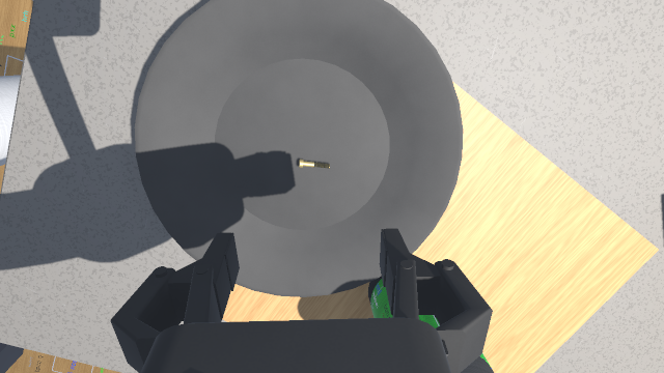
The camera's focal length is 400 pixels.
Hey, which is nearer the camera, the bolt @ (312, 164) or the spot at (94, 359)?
the bolt @ (312, 164)
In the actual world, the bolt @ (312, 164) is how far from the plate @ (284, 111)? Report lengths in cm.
4.3 centimeters
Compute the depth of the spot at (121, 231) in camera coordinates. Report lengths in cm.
31.2 centimeters
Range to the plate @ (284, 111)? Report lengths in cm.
28.7 centimeters
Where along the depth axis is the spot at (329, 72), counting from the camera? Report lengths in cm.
28.0 centimeters
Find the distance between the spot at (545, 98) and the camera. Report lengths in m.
0.302 meters
